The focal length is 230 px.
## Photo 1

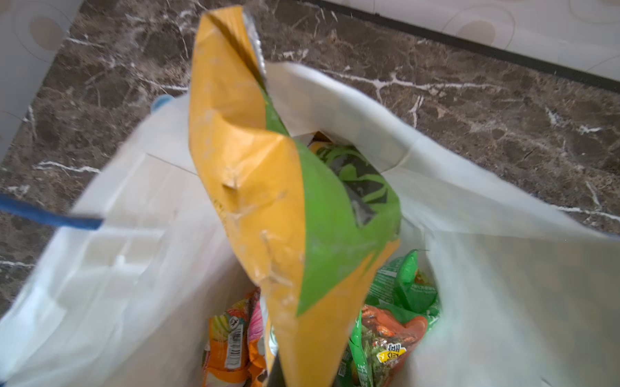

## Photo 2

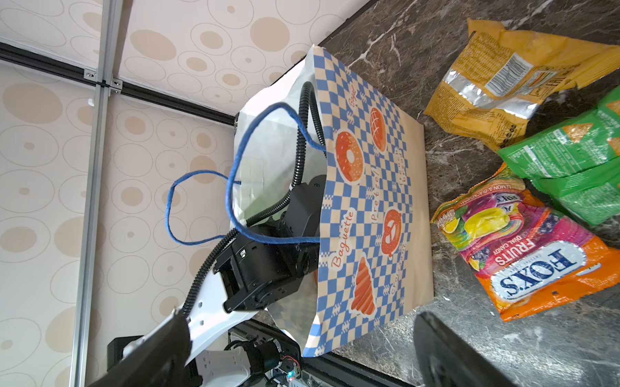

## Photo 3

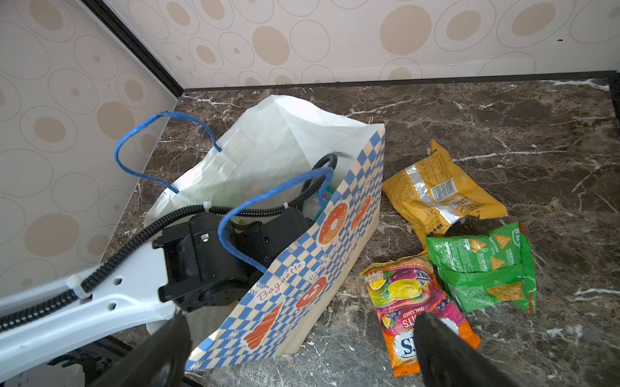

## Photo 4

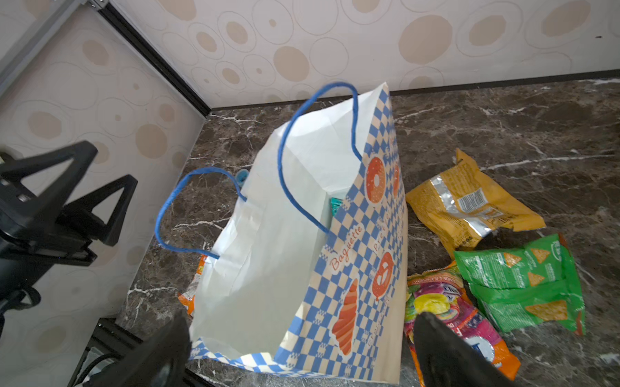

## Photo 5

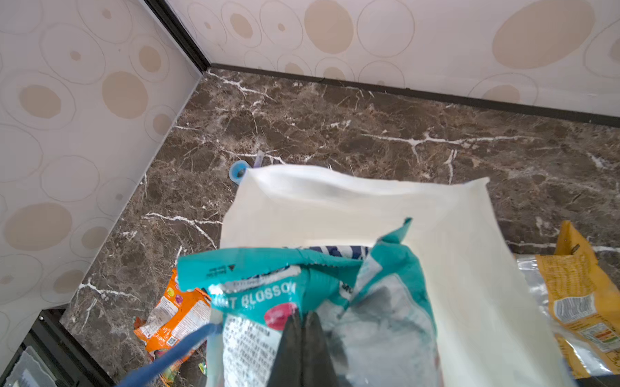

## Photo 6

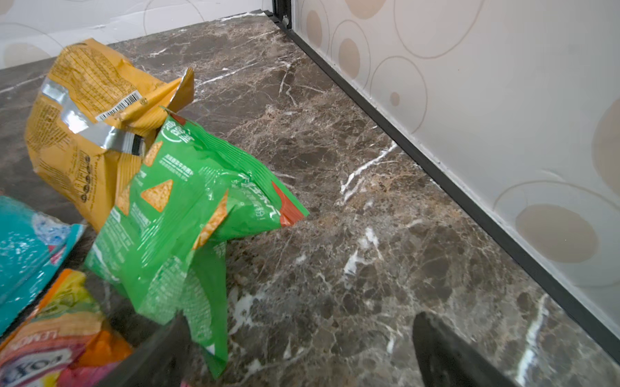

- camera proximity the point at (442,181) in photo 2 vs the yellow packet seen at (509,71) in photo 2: yellow packet seen at (509,71) in photo 2
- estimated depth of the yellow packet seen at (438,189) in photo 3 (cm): 42
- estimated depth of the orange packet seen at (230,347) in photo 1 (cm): 21
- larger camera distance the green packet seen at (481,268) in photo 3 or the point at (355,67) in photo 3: point at (355,67) in photo 3
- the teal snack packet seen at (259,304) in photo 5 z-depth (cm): 10
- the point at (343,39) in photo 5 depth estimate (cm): 48
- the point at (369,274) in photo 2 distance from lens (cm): 24
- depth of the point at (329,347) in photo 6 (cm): 16
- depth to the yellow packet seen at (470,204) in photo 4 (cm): 41
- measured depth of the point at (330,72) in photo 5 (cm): 56
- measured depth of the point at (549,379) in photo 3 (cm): 34
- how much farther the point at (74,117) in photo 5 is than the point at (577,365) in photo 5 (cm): 24
